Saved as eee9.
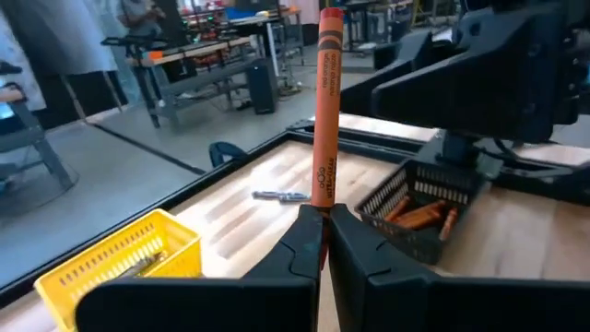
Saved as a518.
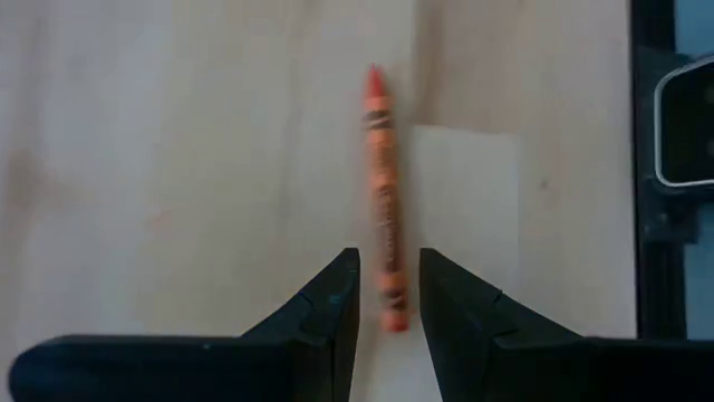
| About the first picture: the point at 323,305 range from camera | 32 cm |
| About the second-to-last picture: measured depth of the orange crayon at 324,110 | 10 cm |
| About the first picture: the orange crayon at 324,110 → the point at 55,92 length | 537 cm |
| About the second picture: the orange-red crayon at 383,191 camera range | 12 cm |
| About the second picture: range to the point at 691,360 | 3 cm |
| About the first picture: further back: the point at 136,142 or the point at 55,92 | the point at 55,92 |
